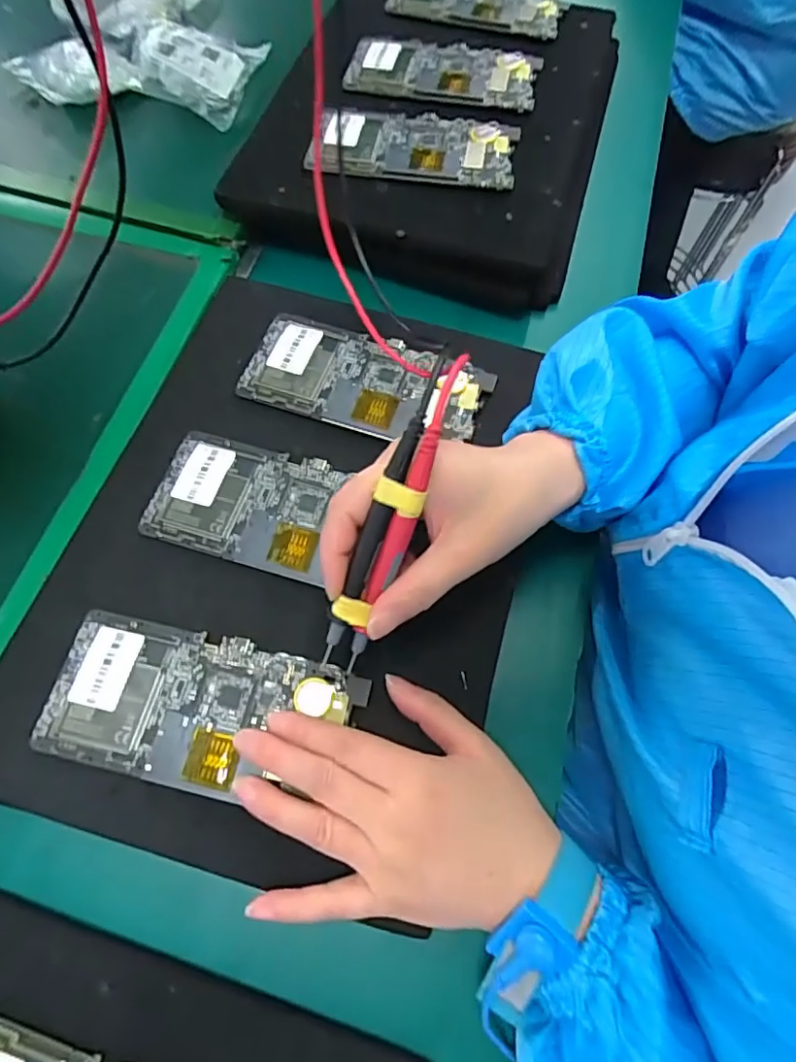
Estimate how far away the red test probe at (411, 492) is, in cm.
23.8
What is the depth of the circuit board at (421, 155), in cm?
43.4
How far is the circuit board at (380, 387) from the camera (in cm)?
36.8
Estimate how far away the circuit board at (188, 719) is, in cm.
28.4
